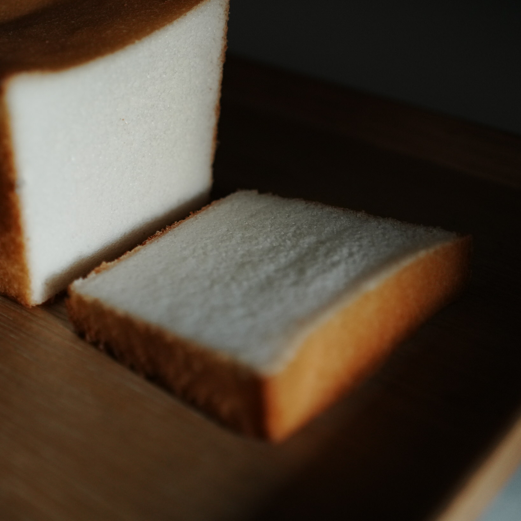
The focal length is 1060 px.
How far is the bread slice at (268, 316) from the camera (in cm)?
35.0
